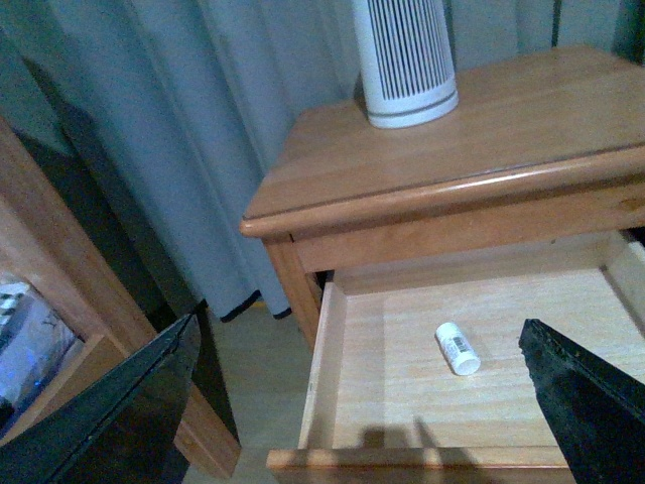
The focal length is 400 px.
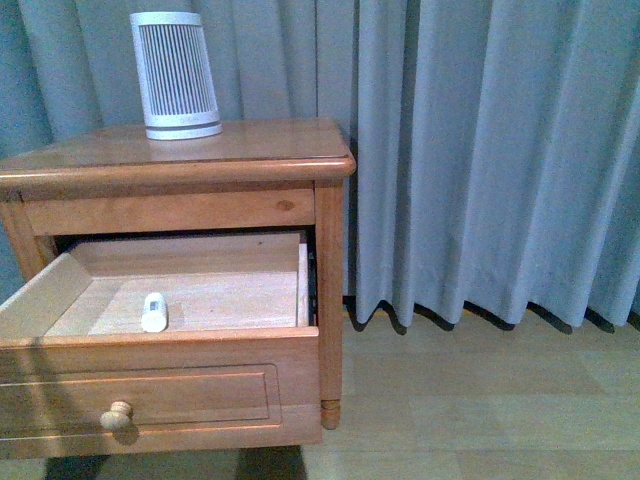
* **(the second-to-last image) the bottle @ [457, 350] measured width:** 3.0 cm
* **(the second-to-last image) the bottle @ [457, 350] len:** 6.7 cm
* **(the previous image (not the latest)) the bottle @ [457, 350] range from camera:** 44.0 cm
